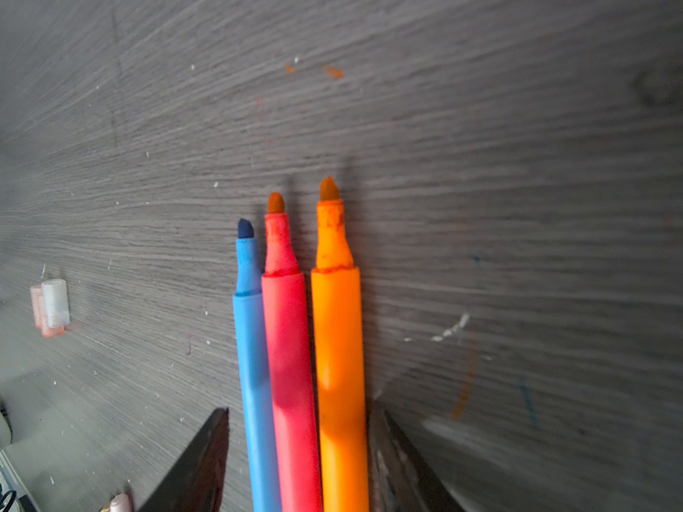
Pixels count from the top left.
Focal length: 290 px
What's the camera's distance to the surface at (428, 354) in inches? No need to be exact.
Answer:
4 inches
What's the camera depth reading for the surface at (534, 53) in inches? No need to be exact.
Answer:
3 inches
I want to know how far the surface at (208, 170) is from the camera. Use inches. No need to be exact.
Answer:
5 inches
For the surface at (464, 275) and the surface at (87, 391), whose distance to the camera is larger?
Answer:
the surface at (87, 391)
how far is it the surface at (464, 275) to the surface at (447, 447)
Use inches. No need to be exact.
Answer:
2 inches
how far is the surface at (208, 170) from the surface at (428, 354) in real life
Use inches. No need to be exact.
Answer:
4 inches
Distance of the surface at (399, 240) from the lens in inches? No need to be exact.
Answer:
3 inches
